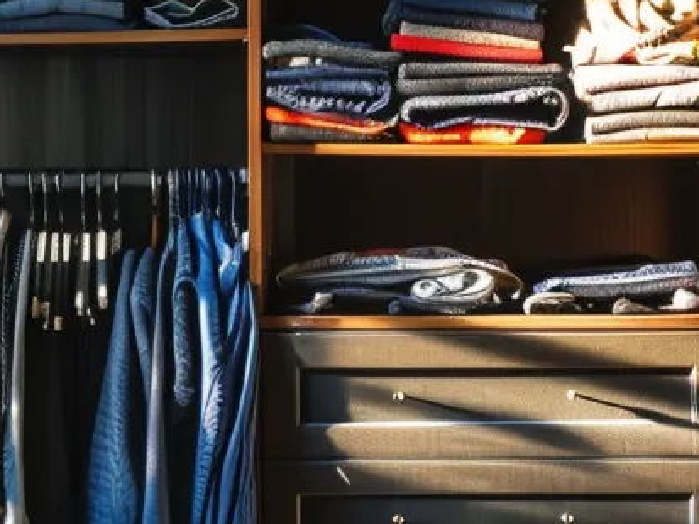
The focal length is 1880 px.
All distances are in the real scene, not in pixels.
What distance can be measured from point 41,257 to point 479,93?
738 mm

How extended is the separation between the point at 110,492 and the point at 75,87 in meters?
0.80

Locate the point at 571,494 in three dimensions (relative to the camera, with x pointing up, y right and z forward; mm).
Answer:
(-369, 353, 2955)

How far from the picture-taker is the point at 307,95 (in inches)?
118

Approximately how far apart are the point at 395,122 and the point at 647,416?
619 millimetres

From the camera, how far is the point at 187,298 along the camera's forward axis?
116 inches

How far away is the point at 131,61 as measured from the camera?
10.9 feet

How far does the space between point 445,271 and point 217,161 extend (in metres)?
0.54

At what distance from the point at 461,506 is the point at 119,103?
0.96 m

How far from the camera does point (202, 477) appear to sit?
9.53ft

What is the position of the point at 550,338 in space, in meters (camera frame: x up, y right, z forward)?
(-0.12, 0.32, 2.95)

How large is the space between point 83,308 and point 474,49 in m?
0.75

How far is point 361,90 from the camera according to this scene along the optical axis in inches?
118

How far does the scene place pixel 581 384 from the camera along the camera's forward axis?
2.95 metres

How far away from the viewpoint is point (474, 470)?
2961mm

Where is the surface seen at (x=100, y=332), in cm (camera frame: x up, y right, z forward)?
(-11, -39, 302)

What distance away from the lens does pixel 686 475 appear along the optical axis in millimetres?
2942

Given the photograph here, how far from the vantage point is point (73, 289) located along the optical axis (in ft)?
9.77
